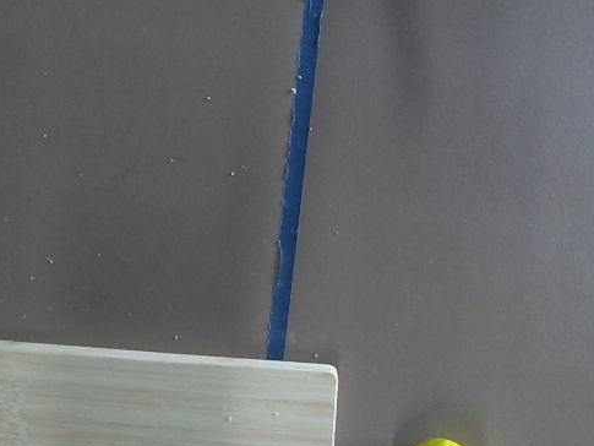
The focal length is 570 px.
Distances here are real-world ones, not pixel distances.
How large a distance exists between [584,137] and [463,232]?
8.5 cm

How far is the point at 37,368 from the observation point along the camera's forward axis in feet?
1.027

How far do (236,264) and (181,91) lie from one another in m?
0.100

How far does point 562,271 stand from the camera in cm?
30.7

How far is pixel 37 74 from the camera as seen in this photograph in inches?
12.75

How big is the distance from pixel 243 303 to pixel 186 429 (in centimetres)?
7.4

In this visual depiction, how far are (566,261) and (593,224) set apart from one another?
1.00 inches

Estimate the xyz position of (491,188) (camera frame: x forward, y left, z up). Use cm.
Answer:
(30.9, -10.8, 1.9)

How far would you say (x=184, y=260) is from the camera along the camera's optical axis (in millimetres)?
319

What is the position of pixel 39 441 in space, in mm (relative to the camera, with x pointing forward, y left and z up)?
(314, 140, -119)

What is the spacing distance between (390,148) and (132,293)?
164 mm

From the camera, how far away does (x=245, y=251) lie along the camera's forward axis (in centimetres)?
31.7

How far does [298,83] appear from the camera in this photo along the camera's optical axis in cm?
31.5

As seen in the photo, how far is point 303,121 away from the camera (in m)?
0.315

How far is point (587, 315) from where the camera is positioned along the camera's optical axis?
30.7 cm

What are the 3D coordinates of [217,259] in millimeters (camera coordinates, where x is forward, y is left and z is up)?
(318, 44, -20)

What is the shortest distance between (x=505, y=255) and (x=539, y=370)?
0.067 m

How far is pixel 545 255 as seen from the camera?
1.010 ft
